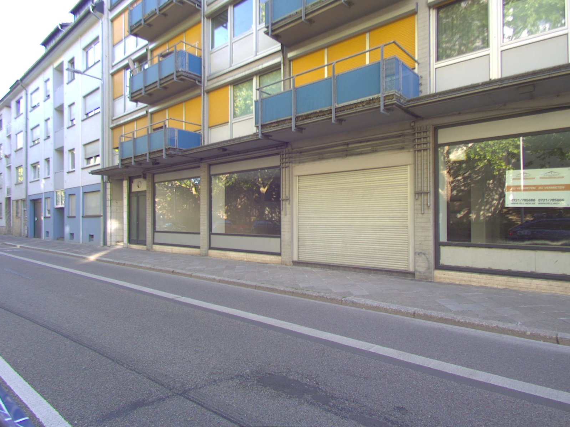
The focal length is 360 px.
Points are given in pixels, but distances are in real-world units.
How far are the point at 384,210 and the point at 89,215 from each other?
17.8m

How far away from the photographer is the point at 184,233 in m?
14.1

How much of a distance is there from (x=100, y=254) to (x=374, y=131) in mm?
12560

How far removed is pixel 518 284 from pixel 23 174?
113 ft

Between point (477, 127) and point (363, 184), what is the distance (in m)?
2.75

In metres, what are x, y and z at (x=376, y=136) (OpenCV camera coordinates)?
(2.20, -1.80, 8.64)

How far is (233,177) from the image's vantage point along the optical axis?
44.1 ft

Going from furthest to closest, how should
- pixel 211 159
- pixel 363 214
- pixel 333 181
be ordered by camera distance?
pixel 211 159 → pixel 333 181 → pixel 363 214

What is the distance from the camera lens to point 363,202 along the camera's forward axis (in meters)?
9.08

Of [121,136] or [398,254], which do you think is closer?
[398,254]

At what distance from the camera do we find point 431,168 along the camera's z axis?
789 cm

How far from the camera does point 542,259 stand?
6.74 m

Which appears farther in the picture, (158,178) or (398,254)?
(158,178)

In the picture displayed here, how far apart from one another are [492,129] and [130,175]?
14.9m

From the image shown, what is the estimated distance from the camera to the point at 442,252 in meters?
7.82

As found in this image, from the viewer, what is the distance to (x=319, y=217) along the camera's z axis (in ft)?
32.6

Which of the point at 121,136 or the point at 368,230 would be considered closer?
the point at 368,230

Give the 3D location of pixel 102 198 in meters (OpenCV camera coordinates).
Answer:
(-9.51, -0.77, 18.23)

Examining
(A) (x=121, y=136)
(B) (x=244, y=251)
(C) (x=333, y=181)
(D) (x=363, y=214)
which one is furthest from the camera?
(A) (x=121, y=136)

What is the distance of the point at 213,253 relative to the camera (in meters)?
12.8

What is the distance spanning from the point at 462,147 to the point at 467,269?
258 centimetres

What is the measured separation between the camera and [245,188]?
1999 centimetres

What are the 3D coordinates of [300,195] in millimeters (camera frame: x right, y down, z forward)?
(441, -513, 10362)
